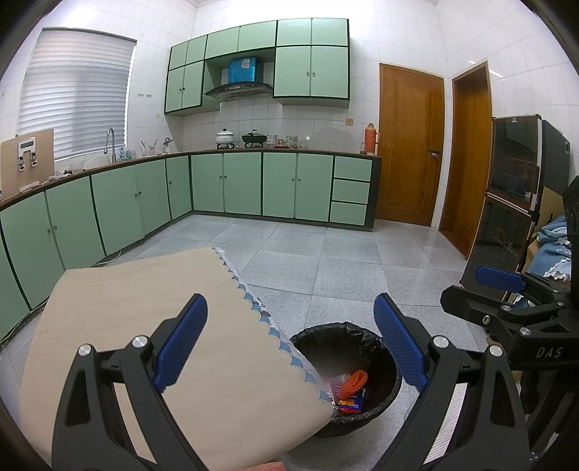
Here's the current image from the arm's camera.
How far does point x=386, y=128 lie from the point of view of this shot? 228 cm.
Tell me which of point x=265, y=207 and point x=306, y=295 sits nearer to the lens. Point x=306, y=295.
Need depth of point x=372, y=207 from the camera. 213 cm.
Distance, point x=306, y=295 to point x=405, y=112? 245 cm.
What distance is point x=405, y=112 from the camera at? 214 cm.
